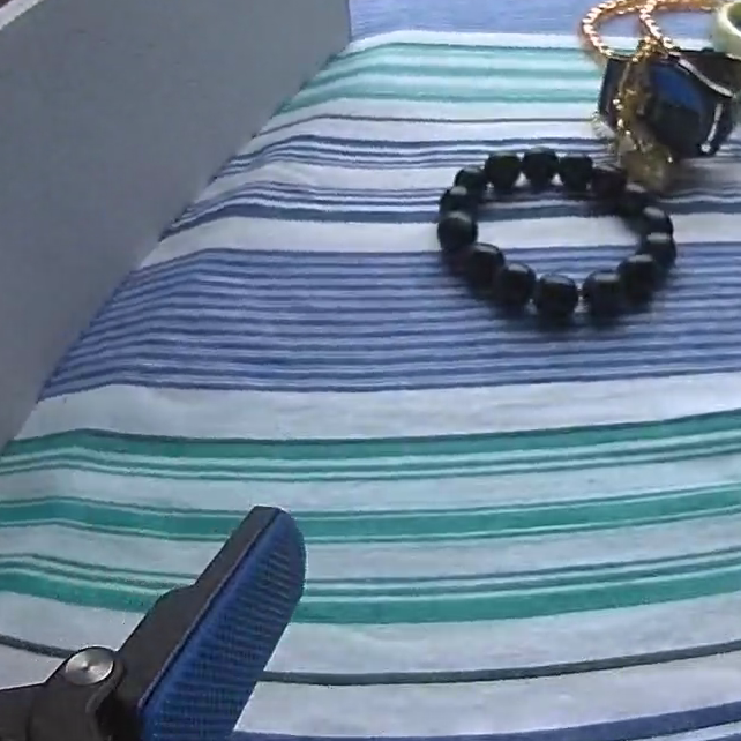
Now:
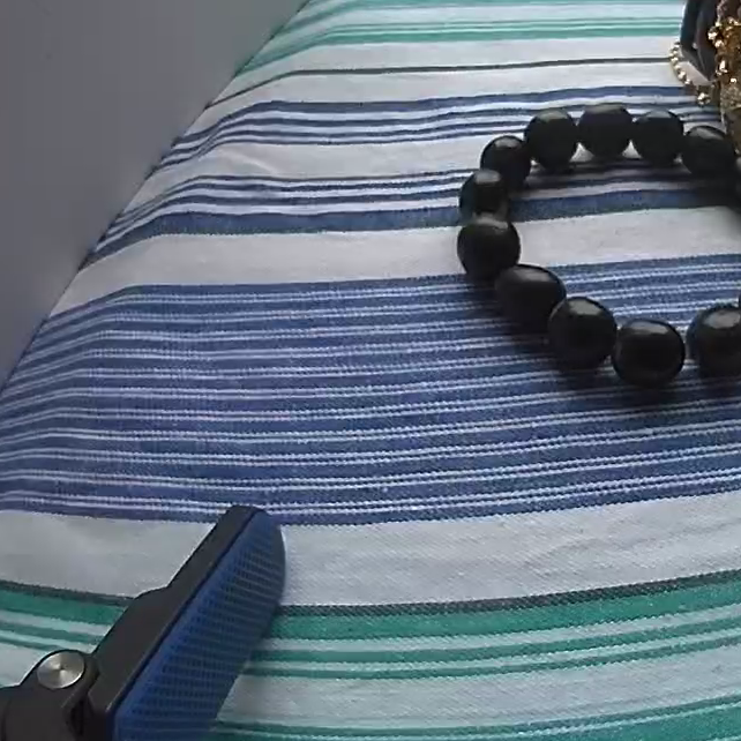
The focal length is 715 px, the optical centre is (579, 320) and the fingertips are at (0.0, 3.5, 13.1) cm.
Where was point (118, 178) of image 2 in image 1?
[191, 178]
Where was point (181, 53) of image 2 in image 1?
[240, 95]
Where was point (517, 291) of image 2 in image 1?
[474, 259]
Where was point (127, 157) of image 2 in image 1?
[199, 164]
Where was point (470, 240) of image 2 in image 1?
[446, 228]
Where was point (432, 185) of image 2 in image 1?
[421, 197]
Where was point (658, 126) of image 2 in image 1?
[575, 163]
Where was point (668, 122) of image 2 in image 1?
[582, 161]
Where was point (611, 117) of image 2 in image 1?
[543, 156]
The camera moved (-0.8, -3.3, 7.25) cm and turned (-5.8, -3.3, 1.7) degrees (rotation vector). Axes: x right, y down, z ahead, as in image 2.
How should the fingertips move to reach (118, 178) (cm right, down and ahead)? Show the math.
In image 1: (191, 178)
Lens distortion: too large to triangulate
Estimated depth ≈ 15.2 cm
Right of the camera ≈ -11.7 cm
Down from the camera ≈ -3.6 cm
From the fingertips = (right, down, depth) − fingertips = (-11.7, -3.6, 15.2) − (0.0, 3.5, 13.1) = (-11.7, -7.1, 2.1) cm
If I closed now, would that point be between the fingertips? no
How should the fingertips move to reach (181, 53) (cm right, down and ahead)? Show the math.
In image 1: (240, 95)
Lens distortion: too large to triangulate
Estimated depth ≈ 16.4 cm
Right of the camera ≈ -10.9 cm
Down from the camera ≈ -7.3 cm
From the fingertips = (right, down, depth) − fingertips = (-10.9, -7.3, 16.4) − (0.0, 3.5, 13.1) = (-10.9, -10.8, 3.3) cm
If I closed now, would that point be between the fingertips? no
